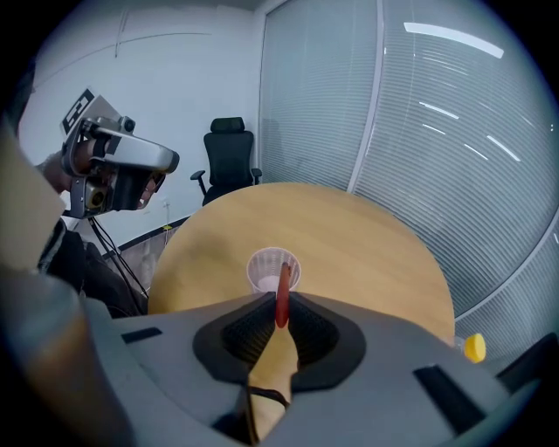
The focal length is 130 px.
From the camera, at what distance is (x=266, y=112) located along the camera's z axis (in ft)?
3.32

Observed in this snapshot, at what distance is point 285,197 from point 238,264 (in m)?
0.39

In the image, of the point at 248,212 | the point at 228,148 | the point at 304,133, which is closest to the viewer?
the point at 248,212

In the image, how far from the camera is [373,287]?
0.908 ft

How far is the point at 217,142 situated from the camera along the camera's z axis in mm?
1156

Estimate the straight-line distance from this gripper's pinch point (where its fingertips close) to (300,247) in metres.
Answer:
0.27

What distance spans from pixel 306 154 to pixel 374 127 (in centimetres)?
50.8

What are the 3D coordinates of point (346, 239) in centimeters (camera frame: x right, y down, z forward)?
(21.7, 4.4, 40.9)

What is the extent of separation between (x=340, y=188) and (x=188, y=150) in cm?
150.0

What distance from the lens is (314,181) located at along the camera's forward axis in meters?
0.96

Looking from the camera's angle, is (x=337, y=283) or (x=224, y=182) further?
(x=224, y=182)

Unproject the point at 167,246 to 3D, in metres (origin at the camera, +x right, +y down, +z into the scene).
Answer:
(-0.343, 0.061, 0.322)

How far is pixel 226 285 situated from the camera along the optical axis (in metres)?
0.27

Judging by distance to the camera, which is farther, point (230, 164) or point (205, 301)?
point (230, 164)

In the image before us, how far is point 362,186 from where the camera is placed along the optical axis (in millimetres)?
692

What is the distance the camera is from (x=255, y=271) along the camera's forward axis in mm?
233

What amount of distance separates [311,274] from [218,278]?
218 mm

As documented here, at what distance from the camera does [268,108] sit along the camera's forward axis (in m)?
0.98

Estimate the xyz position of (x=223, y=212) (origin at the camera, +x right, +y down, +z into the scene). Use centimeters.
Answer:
(-22.0, -5.3, 47.6)

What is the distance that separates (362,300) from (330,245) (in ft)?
0.58

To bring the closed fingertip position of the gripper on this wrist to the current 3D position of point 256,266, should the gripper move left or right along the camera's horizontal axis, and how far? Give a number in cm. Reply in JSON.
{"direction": "left", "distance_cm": 3.7}

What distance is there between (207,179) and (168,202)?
54.6 cm

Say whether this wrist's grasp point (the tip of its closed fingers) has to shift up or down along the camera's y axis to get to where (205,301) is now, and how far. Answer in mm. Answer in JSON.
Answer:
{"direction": "down", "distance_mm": 103}

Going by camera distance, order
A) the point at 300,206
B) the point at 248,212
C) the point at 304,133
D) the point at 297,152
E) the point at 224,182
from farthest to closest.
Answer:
1. the point at 224,182
2. the point at 297,152
3. the point at 304,133
4. the point at 300,206
5. the point at 248,212

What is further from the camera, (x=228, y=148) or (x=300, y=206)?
(x=228, y=148)

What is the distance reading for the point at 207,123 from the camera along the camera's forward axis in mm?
1054

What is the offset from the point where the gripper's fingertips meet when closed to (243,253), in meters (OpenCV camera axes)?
(-0.092, 0.019, 0.230)
